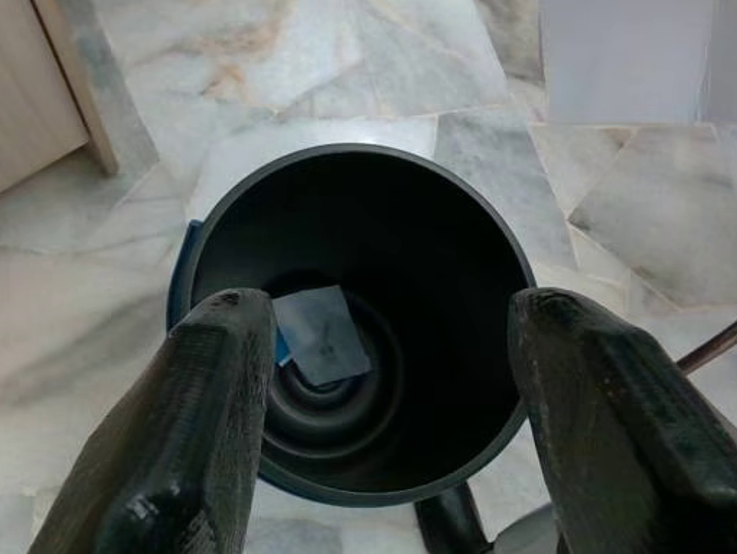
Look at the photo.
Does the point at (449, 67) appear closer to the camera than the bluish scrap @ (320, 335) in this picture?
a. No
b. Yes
a
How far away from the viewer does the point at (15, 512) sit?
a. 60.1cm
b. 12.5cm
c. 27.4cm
a
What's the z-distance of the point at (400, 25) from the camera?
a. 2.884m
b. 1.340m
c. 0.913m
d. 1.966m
c
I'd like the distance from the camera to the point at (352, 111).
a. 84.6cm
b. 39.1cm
a
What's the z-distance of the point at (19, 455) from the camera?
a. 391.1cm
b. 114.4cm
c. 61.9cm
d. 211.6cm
c
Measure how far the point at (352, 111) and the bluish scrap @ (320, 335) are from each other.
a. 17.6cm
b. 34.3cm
b
